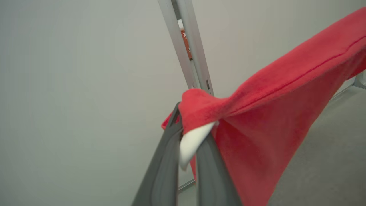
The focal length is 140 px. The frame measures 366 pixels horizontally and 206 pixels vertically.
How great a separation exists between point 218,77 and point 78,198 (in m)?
0.675

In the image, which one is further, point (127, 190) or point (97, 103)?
point (127, 190)

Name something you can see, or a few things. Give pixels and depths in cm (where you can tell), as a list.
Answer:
- slanted metal post [185,54]: 40.1 cm
- garment [271,115]

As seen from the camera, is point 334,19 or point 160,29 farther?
point 334,19

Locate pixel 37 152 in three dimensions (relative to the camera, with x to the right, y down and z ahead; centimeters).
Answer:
(-42.7, 16.1, 38.6)

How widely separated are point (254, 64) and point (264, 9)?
6.66 inches

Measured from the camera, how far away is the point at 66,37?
308 mm

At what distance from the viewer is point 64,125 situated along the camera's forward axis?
0.380 meters

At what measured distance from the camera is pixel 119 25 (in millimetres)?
329

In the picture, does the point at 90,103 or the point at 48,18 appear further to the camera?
the point at 90,103

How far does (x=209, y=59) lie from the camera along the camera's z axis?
425 millimetres

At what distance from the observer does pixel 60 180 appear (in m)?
0.444

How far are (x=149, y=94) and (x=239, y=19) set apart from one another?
34.7cm

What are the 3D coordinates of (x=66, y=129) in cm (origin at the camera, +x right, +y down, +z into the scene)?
(-33.0, 8.8, 38.6)

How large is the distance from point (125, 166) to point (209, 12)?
1.863 ft

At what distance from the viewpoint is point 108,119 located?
1.345ft

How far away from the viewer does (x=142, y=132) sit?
459mm

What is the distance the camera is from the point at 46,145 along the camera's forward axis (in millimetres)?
386
